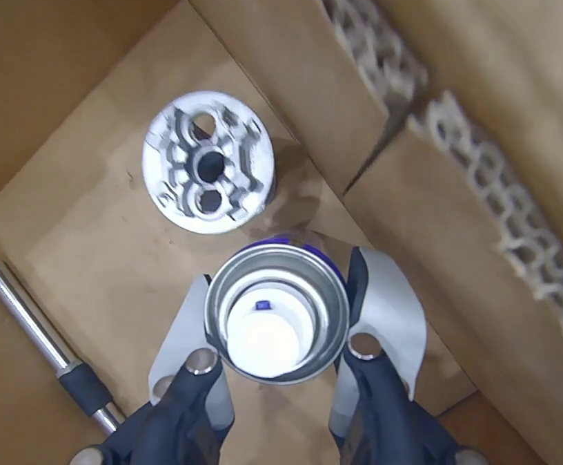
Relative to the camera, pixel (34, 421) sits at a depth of 18 centimetres.
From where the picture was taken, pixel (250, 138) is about 15 centimetres away.
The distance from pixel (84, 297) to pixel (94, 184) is 7 centimetres.
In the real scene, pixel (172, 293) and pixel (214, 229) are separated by 8 centimetres, point to point.
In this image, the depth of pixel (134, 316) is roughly 21 centimetres.
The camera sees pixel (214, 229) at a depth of 15 centimetres.
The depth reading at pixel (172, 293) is 21 centimetres.
